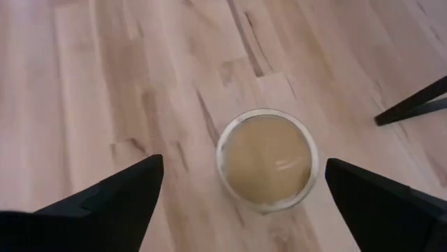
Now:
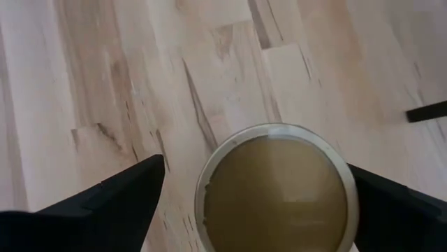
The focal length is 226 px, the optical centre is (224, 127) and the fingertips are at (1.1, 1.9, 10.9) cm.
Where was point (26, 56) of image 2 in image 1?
[79, 91]
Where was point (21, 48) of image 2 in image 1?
[75, 85]
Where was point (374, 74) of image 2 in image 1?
[345, 90]
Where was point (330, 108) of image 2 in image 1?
[313, 118]
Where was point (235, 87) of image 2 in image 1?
[237, 106]
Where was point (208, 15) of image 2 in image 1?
[214, 55]
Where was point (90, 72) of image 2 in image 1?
[125, 100]
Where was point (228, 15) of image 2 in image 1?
[228, 54]
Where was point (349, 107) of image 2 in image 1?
[328, 116]
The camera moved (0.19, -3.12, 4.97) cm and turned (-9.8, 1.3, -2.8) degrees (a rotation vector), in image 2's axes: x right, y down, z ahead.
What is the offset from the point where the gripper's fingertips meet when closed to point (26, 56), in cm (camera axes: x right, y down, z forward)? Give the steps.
In image 1: (79, 91)
Lens distortion: small
Without the rotation = (79, 91) rotated by (9.8, -1.3, 2.8) degrees = (68, 41)
Parallax in x = 68 - 26 = 42 px
Pixels from centre = 68 - 224 = -156 px
Depth = (focal length * move right - pixels from centre * move ahead) / parallax = (226 * 0.19 - (-156) * 4.97) / 42 = (42.94 - (-775.32)) / 42 = 818.26 / 42 = 19.5 cm
Right of the camera = (x - centre x) * depth / focal length = (26 - 224) * 19.5 / 226 = -17.1 cm
Down from the camera = (y - centre y) * depth / focal length = (56 - 127) * 19.5 / 226 = -6.1 cm
Offset = (right, down, depth) - fingertips = (-17.1, -6.1, 19.5) - (1.1, 1.9, 10.9) = (-18.2, -8.0, 8.6) cm
Is that point where the fingertips would close? no
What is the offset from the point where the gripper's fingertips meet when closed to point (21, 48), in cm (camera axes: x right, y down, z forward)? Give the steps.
In image 1: (75, 85)
Lens distortion: small
Without the rotation = (75, 85) rotated by (9.8, -1.3, 2.8) degrees = (63, 34)
Parallax in x = 63 - 21 = 42 px
Pixels from centre = 63 - 224 = -161 px
Depth = (focal length * move right - pixels from centre * move ahead) / parallax = (226 * 0.19 - (-161) * 4.97) / 42 = (42.94 - (-800.17)) / 42 = 843.11 / 42 = 20.1 cm
Right of the camera ~ -18.2 cm
Down from the camera ~ -7.1 cm
Offset = (right, down, depth) - fingertips = (-18.2, -7.1, 20.1) - (1.1, 1.9, 10.9) = (-19.3, -9.0, 9.2) cm
Is that point where the fingertips would close? no
